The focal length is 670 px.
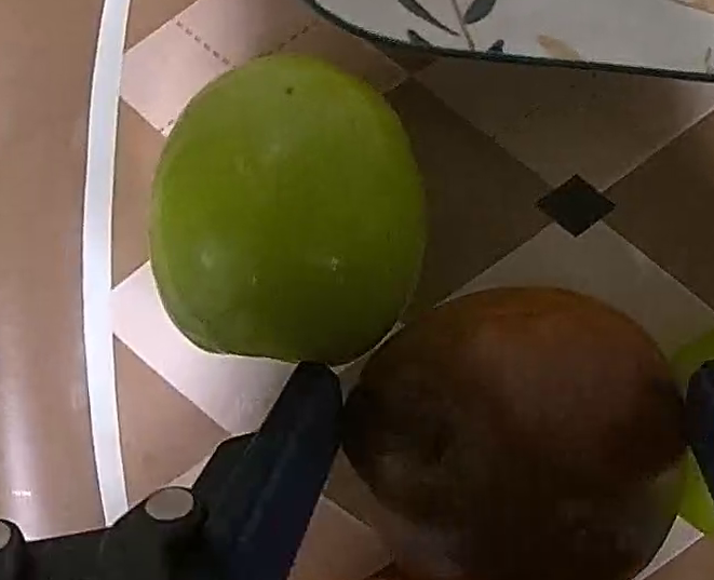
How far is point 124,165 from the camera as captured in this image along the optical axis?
6.40 inches

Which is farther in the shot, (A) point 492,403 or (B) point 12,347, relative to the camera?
(B) point 12,347

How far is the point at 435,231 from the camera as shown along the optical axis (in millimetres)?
157

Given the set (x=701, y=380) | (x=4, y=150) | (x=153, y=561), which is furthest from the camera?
(x=4, y=150)

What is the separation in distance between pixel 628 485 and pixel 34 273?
0.503ft

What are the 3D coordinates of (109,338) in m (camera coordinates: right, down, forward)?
(-0.066, 0.014, 0.167)

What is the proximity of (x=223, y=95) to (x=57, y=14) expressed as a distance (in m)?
0.08

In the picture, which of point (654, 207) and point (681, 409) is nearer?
point (681, 409)

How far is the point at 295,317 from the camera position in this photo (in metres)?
0.12

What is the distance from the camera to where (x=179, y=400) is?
0.549 feet

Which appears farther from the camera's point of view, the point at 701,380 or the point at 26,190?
the point at 26,190

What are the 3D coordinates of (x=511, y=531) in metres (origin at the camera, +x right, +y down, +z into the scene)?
(0.024, 0.041, 0.104)

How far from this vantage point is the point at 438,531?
0.11 metres

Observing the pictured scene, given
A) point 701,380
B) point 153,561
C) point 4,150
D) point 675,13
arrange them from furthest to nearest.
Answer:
point 4,150 > point 675,13 > point 701,380 > point 153,561

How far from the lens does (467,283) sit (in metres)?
0.16

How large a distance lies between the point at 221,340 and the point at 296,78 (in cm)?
4.9

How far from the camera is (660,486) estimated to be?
0.344 feet

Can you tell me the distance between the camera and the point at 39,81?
16.3 cm

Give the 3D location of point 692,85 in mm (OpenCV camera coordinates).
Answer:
(85, -52, 147)

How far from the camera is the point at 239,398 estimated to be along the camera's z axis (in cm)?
16.6
